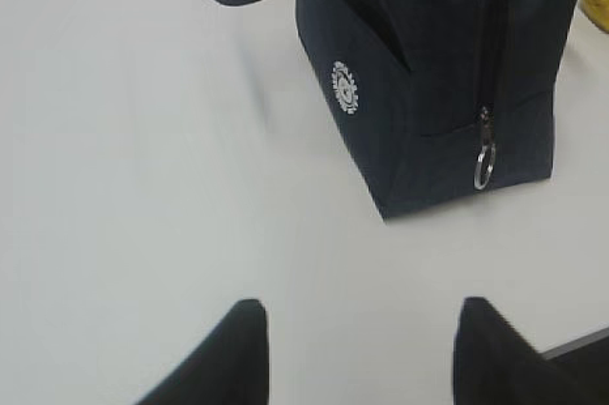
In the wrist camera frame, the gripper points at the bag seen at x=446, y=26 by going up.
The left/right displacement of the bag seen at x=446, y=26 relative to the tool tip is 4.4 centimeters to the right.
